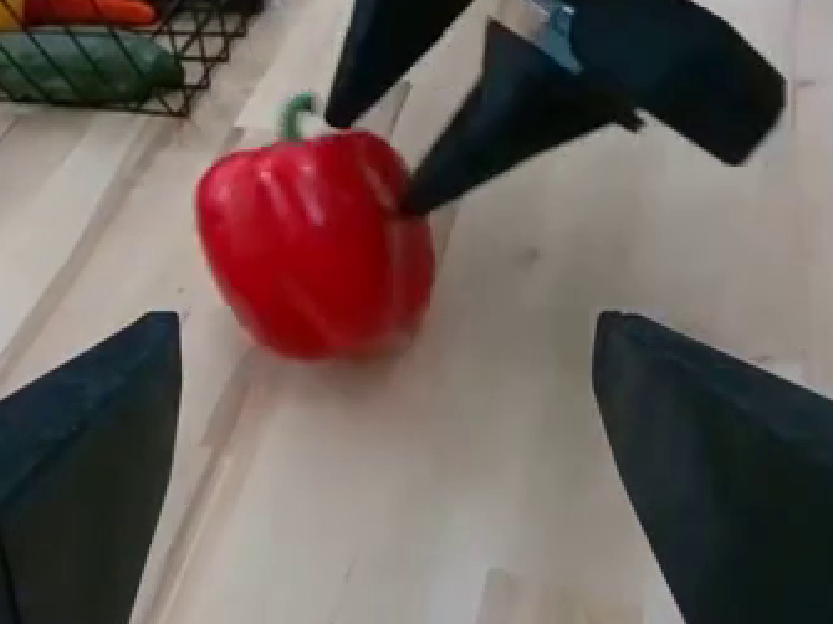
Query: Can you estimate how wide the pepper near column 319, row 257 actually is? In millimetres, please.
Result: 71
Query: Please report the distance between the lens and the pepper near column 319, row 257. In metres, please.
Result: 0.269
